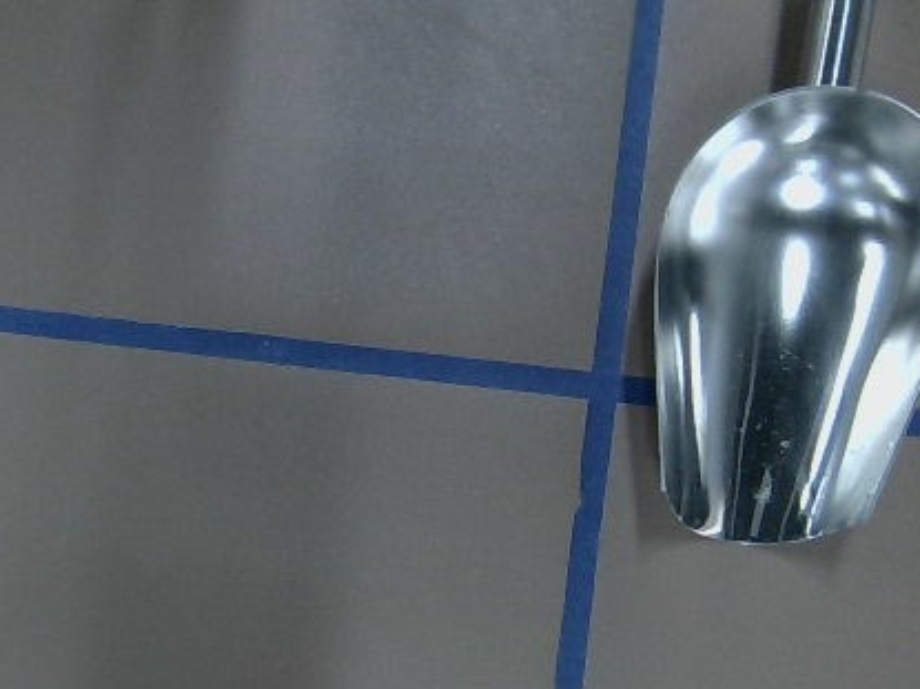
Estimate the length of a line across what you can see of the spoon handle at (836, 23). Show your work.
Real size ≈ 1.7 cm
Edge pixels: (814, 19), (869, 29)
Apparent size = √((869 − 814)² + (29 − 19)²) = 56 px
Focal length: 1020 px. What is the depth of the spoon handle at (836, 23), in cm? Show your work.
Depth = focal length × real size / apparent size = 1020 × 1.7 / 56 = 31.0 cm
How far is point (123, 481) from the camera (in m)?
0.378
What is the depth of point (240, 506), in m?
0.375
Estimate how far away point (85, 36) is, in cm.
38.8
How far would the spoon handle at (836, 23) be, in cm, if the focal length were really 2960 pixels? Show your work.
Depth = focal length × real size / apparent size = 2960 × 1.7 / 56 = 89.9 cm
